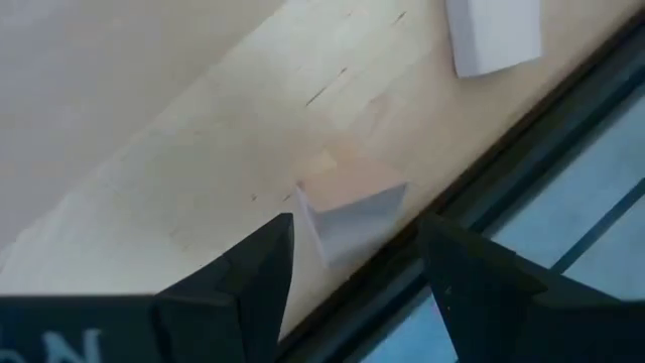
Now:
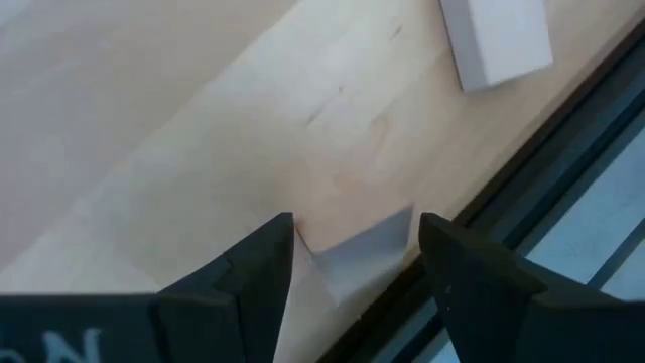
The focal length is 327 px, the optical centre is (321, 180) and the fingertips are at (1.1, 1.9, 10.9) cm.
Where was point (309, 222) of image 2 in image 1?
[309, 187]
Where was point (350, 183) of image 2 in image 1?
[348, 156]
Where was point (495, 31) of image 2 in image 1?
[490, 24]
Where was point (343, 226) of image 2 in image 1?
[339, 195]
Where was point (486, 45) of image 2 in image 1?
[481, 37]
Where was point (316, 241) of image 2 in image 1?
[315, 203]
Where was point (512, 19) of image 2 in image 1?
[507, 14]
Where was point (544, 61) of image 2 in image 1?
[533, 54]
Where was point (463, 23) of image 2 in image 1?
[462, 14]
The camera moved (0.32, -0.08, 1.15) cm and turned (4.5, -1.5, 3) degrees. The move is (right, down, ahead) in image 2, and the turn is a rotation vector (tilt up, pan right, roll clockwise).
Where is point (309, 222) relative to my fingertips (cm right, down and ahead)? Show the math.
In image 1: (309, 187)
Lens distortion: small
Without the rotation = (309, 187) rotated by (-4.5, 1.5, -3) degrees = (319, 213)
Disparity in x = 319 - 309 = 10 px
Pixels from centre = 319 - 321 = -2 px
Depth = (focal length × move right - pixels from centre × move ahead) / disparity = (327 × 0.32 - (-2) × 1.15) / 10 = (104.64 - (-2.3)) / 10 = 106.94 / 10 = 10.7 cm
Right of the camera = (x - centre x) × depth / focal length = (309 - 321) × 10.7 / 327 = -0.4 cm
Down from the camera = (y - centre y) × depth / focal length = (222 - 180) × 10.7 / 327 = 1.4 cm
From the fingertips = (right, down, depth) - fingertips = (-0.4, 1.4, 10.7) - (1.1, 1.9, 10.9) = (-1.5, -0.5, -0.2) cm
Is that point where the fingertips would close? yes
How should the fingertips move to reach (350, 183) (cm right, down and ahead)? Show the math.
In image 1: (348, 156)
Lens distortion: small
Without the rotation = (348, 156) rotated by (-4.5, 1.5, -3) degrees = (356, 180)
Disparity in x = 356 - 350 = 6 px, too small to triangulate
Estimated depth ≈ 12.0 cm
Right of the camera = (x - centre x) × depth / focal length = (350 - 321) × 12.0 / 327 = 1.1 cm
Down from the camera = (y - centre y) × depth / focal length = (183 - 180) × 12.0 / 327 = 0.1 cm
From the fingertips = (right, down, depth) - fingertips = (1.1, 0.1, 12.0) - (1.1, 1.9, 10.9) = (0.0, -1.8, 1.1) cm
Is that point where the fingertips would close? no
